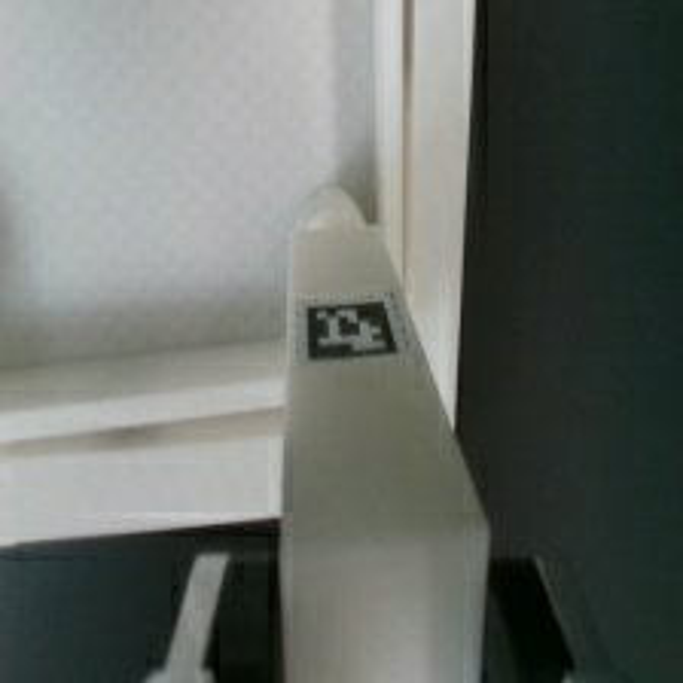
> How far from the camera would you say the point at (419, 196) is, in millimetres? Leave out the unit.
176
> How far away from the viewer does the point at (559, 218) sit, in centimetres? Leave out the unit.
21.3
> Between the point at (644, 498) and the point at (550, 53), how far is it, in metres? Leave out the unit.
0.141
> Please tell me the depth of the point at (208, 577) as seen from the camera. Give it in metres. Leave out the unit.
0.080
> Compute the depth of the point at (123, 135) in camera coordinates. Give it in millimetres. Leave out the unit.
188
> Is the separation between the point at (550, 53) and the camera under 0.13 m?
No
